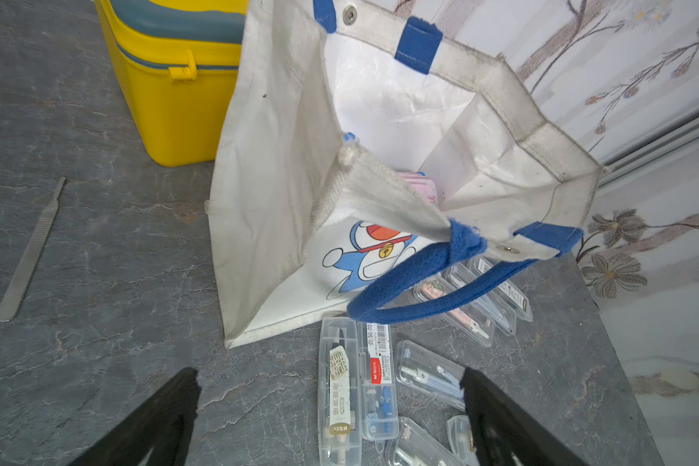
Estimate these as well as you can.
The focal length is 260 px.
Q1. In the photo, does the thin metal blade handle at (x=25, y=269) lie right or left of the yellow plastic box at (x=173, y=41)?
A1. left

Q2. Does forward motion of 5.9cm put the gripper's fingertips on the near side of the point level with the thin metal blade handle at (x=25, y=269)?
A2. yes

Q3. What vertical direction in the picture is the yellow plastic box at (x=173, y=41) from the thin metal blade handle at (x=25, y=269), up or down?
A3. up

